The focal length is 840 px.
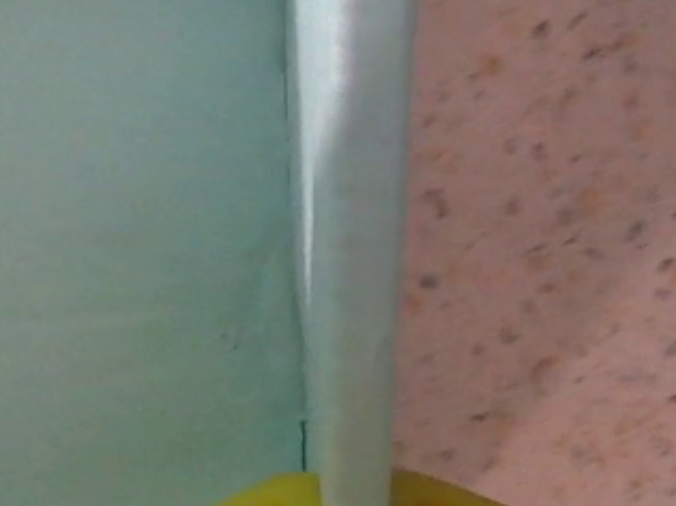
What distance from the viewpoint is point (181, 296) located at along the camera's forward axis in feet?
0.330

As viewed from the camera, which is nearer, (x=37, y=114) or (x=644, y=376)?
(x=37, y=114)

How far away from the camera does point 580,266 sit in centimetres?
12.0

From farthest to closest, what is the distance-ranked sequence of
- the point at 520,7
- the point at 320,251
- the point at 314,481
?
the point at 520,7
the point at 314,481
the point at 320,251

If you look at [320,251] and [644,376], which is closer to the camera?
[320,251]

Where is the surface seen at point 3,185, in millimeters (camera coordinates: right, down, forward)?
(-37, -8, 93)

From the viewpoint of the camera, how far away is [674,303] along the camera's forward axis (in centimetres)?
12.5

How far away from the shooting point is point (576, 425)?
0.125 meters

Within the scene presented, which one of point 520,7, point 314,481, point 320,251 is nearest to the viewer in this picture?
point 320,251

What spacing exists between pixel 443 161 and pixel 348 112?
0.158 feet

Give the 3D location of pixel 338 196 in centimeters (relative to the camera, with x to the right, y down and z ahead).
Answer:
(0.0, -0.4, 6.6)

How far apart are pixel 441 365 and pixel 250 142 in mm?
42

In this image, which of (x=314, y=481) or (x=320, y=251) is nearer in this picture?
(x=320, y=251)

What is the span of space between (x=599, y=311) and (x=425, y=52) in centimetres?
4.6

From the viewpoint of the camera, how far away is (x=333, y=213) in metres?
0.066

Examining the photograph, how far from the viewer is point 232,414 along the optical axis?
0.347 ft

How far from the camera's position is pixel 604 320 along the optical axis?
0.123 metres

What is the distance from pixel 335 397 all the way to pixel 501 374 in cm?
5.5

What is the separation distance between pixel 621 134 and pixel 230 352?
0.062m

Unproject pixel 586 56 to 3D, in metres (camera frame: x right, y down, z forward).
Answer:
(0.034, -0.027, 0.113)

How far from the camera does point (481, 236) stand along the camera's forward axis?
114 millimetres

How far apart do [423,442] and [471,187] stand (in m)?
0.036

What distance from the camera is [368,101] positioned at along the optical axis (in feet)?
0.211
